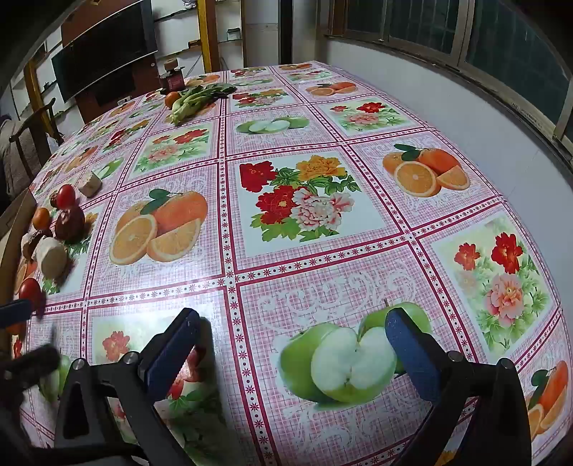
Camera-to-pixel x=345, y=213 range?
About 6.0 inches from the camera.
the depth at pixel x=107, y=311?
It's roughly 4.2 inches from the lens.
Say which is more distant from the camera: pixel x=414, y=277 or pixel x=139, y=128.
Pixel x=139, y=128, by depth.
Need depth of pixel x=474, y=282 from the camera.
It's 4.5 inches away.
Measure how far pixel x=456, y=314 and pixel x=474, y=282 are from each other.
The distance is about 1.2 inches.
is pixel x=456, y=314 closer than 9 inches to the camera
yes
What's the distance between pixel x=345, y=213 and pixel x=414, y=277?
It's about 2.5 inches.
